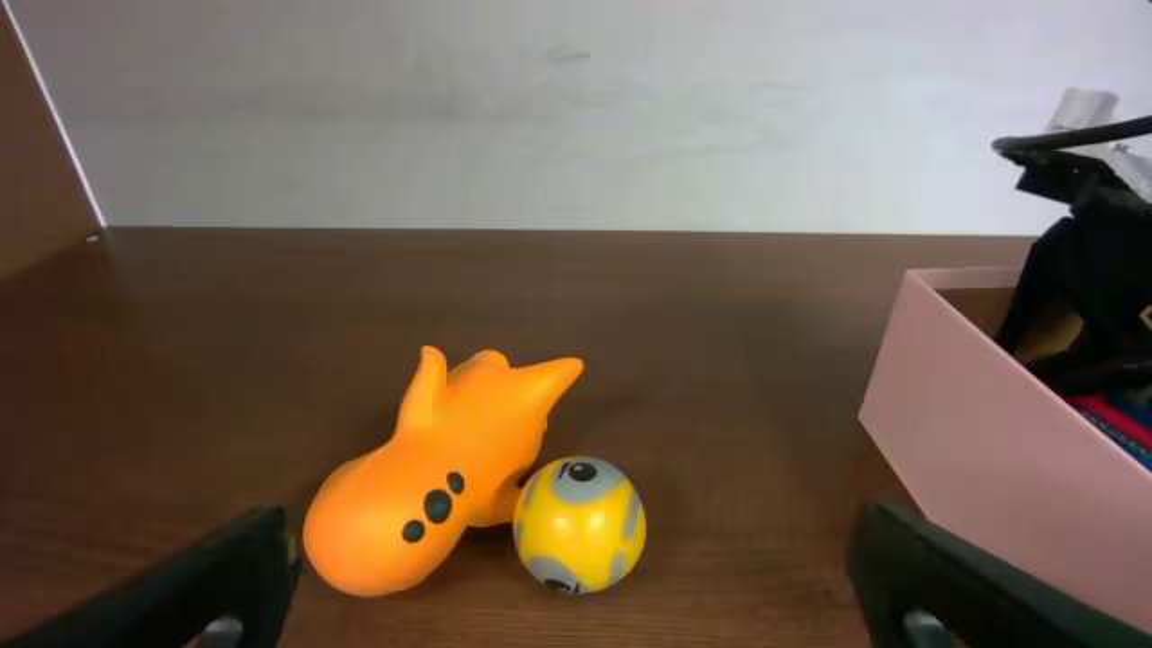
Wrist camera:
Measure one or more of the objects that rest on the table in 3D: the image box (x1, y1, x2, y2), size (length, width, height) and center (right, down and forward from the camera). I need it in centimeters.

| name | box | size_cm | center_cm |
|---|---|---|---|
| yellow ball | [513, 457, 646, 594] | [5.5, 3.5, 5.9] | [0.2, 9.5, 25.0] |

